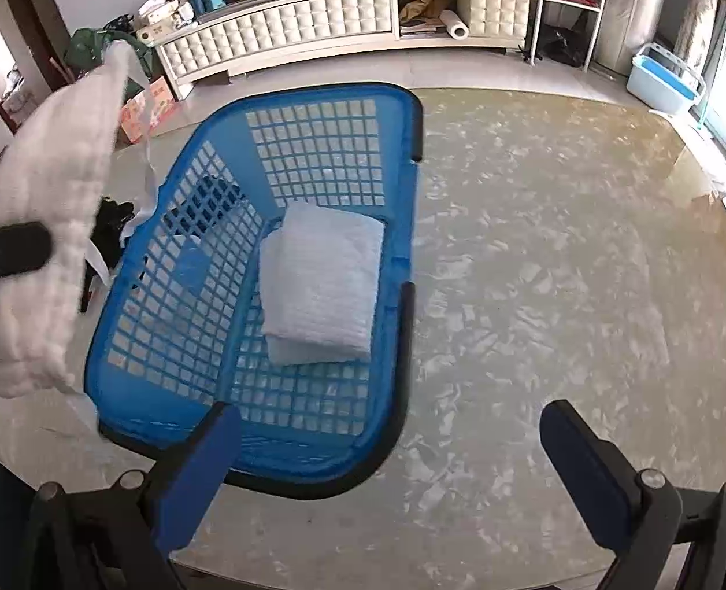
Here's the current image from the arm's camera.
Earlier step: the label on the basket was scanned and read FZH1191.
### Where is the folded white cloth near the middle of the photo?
In the blue basket

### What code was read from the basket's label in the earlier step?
The label read FZH1191.

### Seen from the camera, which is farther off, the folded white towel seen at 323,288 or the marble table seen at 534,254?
marble table

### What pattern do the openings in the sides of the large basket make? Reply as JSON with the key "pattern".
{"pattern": "grid"}

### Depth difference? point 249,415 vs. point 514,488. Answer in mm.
51

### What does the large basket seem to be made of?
Blue plastic

